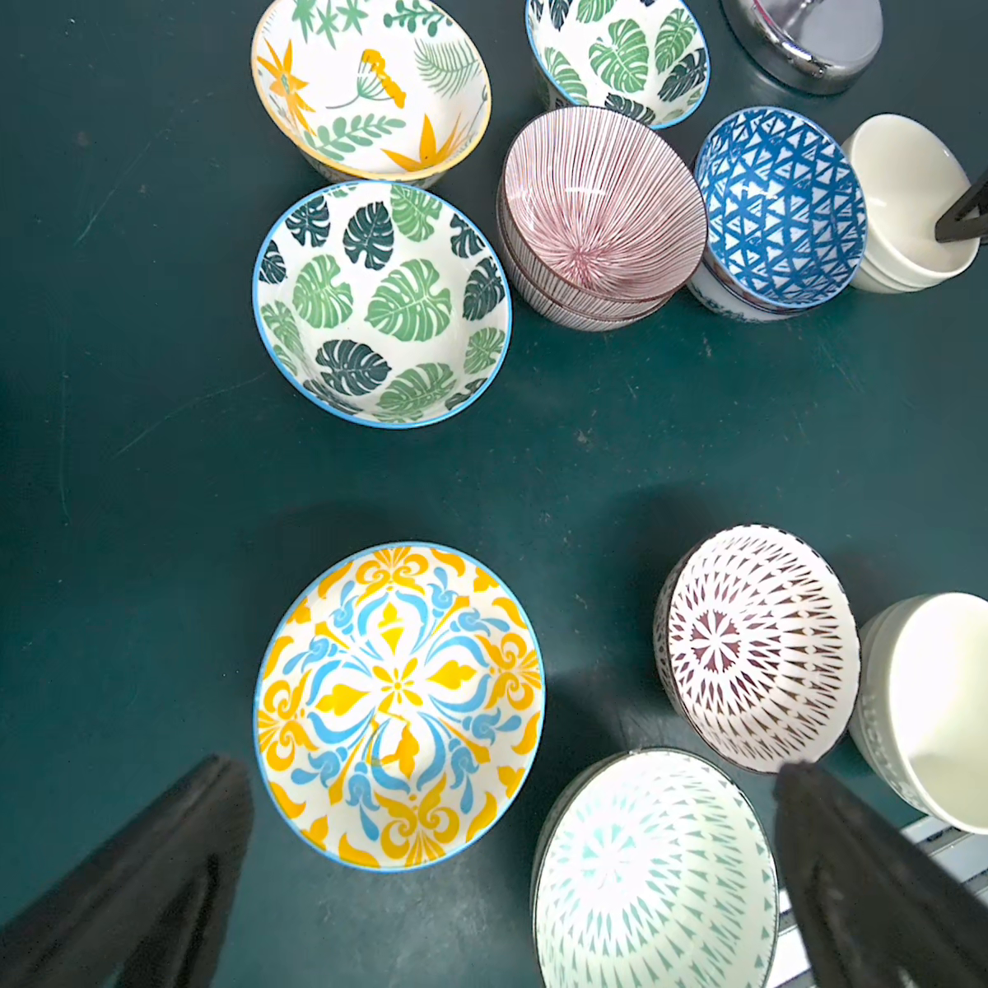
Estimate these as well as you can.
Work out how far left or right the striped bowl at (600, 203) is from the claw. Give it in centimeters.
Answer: 5.3 cm to the right
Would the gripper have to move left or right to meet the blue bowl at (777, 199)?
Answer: right
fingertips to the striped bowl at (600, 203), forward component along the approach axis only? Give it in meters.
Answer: ~0.302 m
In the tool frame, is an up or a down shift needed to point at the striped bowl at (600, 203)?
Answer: up
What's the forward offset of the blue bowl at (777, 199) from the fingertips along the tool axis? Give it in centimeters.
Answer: ~34.0 cm
